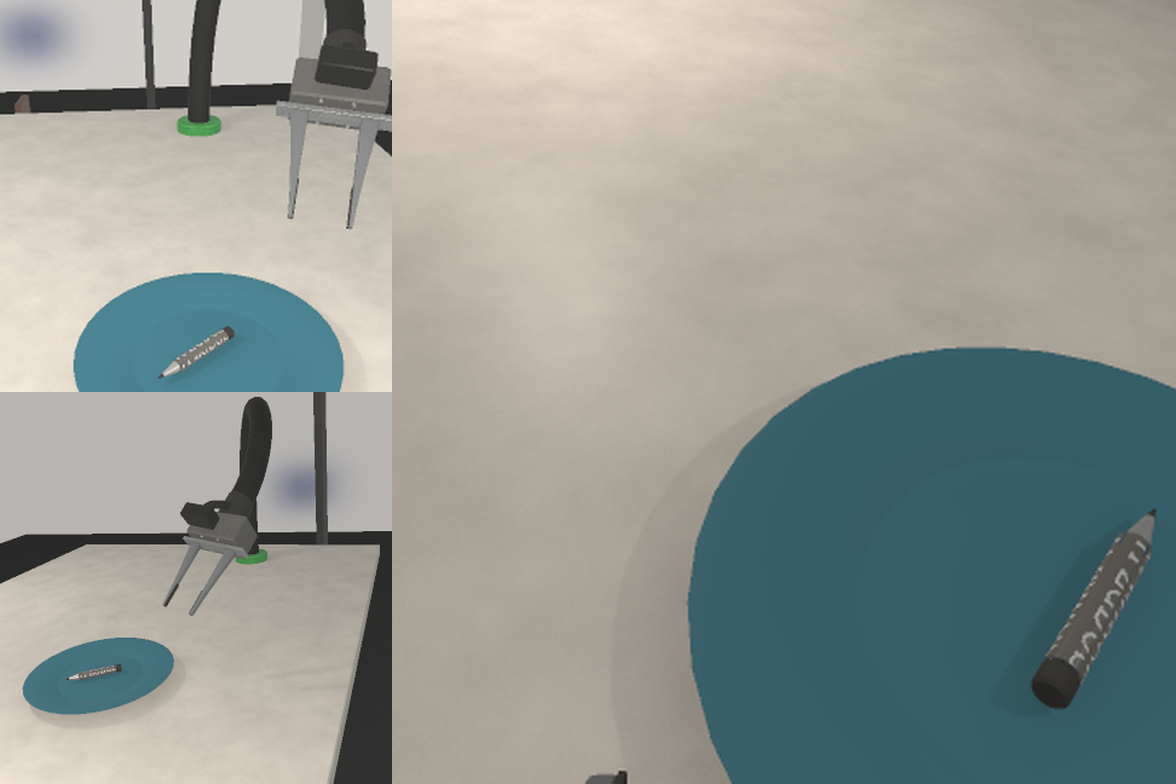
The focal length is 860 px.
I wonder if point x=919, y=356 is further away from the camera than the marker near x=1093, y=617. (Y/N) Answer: Y
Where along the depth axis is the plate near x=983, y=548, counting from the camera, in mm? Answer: 287
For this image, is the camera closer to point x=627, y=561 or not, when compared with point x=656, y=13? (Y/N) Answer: Y
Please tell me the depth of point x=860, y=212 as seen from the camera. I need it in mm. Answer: 452
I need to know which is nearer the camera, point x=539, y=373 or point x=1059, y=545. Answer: point x=1059, y=545
